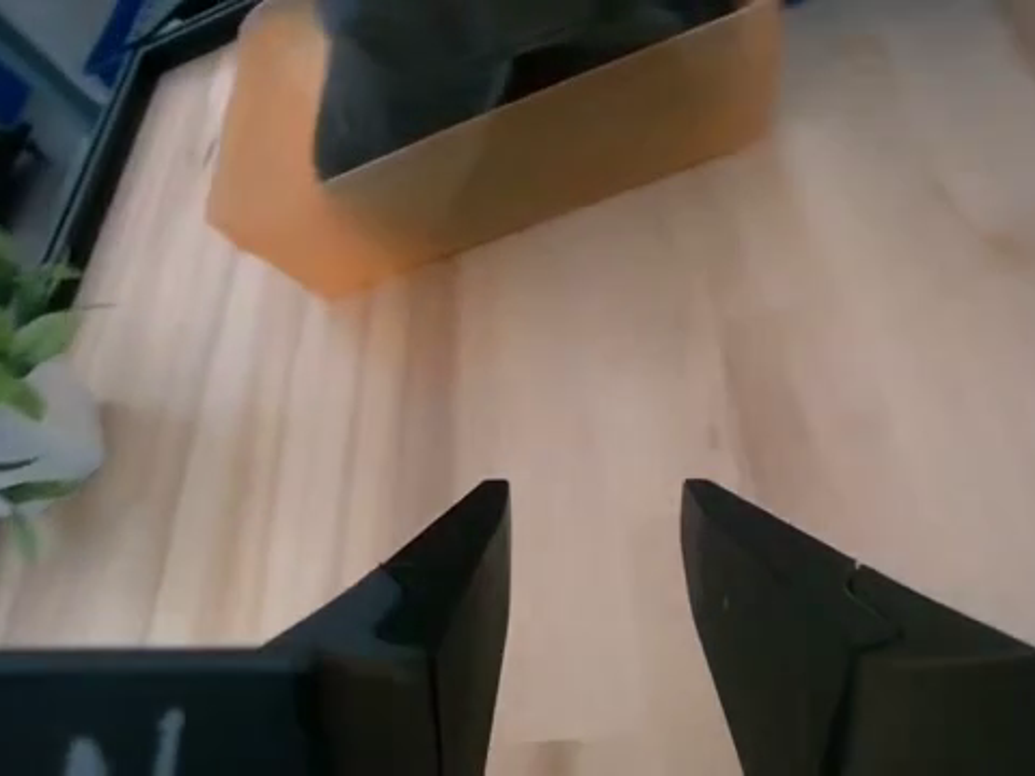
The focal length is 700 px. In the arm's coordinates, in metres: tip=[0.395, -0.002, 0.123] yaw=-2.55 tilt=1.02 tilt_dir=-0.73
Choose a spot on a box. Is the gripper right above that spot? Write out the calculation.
Box: at (667, 108)
Spot straight below the gripper: (727, 691)
Gap right in the picture ≈ 0.017 m (as if seen from straight overhead; perspective puts the point's pixel left of the landing spot)
Gap up in the picture ≈ 0.208 m
Picture right, in the arm's axes = (cos(yaw), sin(yaw)) = (cos(-2.55), sin(-2.55)) = (-0.830, -0.558)
Picture up, in the arm's axes = (-sin(yaw), cos(yaw)) = (0.558, -0.830)
Move = gap right * picture right + gap up * picture up = 0.017 * (-0.830, -0.558) + 0.208 * (0.558, -0.830) = (0.102, -0.182) m
Goal = tip + move = (0.395, -0.002) + (0.102, -0.182) = (0.497, -0.184) m
Length of the move = sqrt(0.102^2 + (-0.182)^2) = 0.209 m
Lined up (within 0.02 m)? 0.209 >= 0.02, so no
